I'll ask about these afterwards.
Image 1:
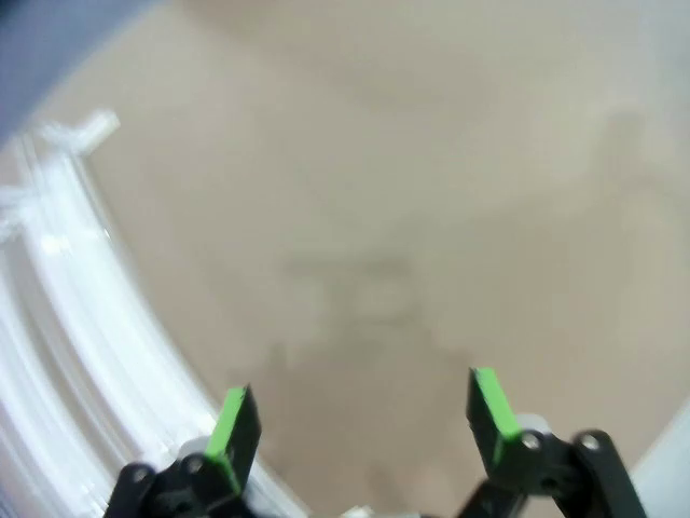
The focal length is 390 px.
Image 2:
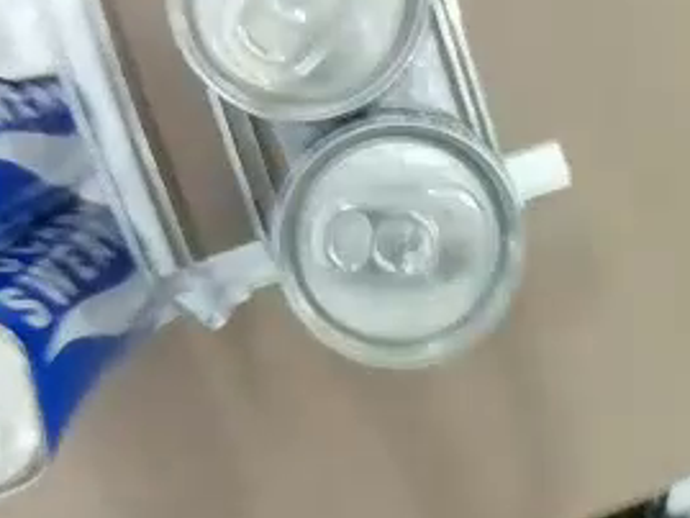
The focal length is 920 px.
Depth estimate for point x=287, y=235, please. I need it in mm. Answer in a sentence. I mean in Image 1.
The distance between the camera and point x=287, y=235 comes out to 246 mm.
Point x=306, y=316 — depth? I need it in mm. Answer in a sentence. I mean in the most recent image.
The depth at point x=306, y=316 is 205 mm.
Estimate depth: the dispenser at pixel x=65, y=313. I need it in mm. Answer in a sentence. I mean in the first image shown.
As far as I can tell, the dispenser at pixel x=65, y=313 is 239 mm from the camera.
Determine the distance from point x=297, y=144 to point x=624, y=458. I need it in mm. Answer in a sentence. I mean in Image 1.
The vector from point x=297, y=144 to point x=624, y=458 has a length of 351 mm.
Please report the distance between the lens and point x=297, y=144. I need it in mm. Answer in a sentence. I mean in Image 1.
Relative to the camera, point x=297, y=144 sits at a depth of 250 mm.
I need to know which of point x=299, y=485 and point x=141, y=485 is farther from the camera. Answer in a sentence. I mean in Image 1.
Given point x=299, y=485 and point x=141, y=485, the farther one from the lens is point x=299, y=485.
